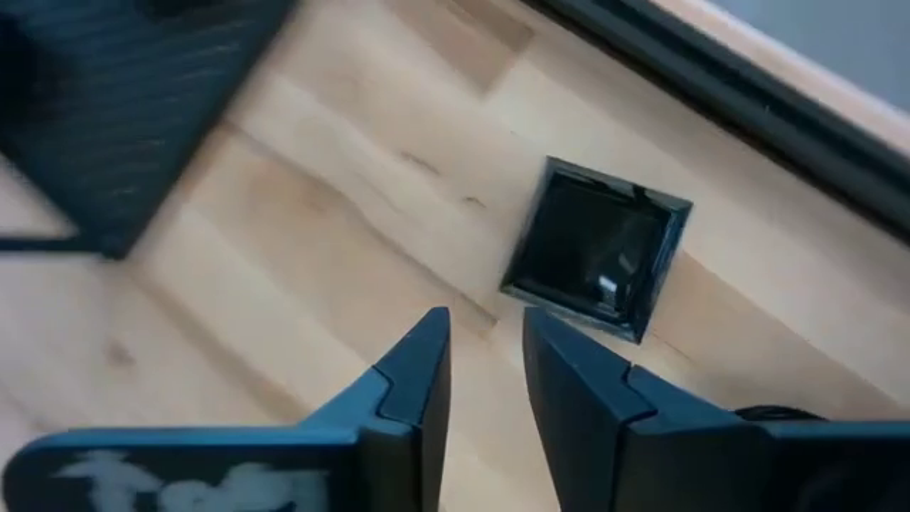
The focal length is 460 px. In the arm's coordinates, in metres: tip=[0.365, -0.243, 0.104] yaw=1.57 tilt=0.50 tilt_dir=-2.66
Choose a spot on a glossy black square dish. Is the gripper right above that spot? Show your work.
Glossy black square dish: pixel (589, 265)
Spot straight below the gripper: (532, 310)
Error right in the image ≈ 0.026 m
Error up in the image ≈ 0.020 m
Image right, in the arm's axes = (cos(yaw), sin(yaw)) = (cos(1.57), sin(1.57)) = (0.001, 1.000)
Image up, in the arm's axes = (-sin(yaw), cos(yaw)) = (-1.000, 0.001)
Move = error right × image right + error up × image up = 0.026 × (0.001, 1.000) + 0.020 × (-1.000, 0.001) = (-0.020, 0.026) m
Goal = tip + move = (0.365, -0.243) + (-0.020, 0.026) = (0.345, -0.217) m
Distance to move = √((-0.020)² + 0.026²) = 0.033 m
Lined up (within 0.02 m)? 0.033 ≥ 0.02, so no
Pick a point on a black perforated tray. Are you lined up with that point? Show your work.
Black perforated tray: pixel (144, 73)
Spot straight below the gripper: (532, 310)
Error right in the image ≈ -0.216 m
Error up in the image ≈ 0.131 m
Image right, in the arm's axes = (cos(yaw), sin(yaw)) = (cos(1.57), sin(1.57)) = (0.001, 1.000)
Image up, in the arm's axes = (-sin(yaw), cos(yaw)) = (-1.000, 0.001)
Move = error right × image right + error up × image up = -0.216 × (0.001, 1.000) + 0.131 × (-1.000, 0.001) = (-0.131, -0.216) m
Goal = tip + move = (0.365, -0.243) + (-0.131, -0.216) = (0.234, -0.459) m
Distance to move = √((-0.131)² + (-0.216)²) = 0.253 m
Lined up (within 0.02 m)? 0.253 ≥ 0.02, so no
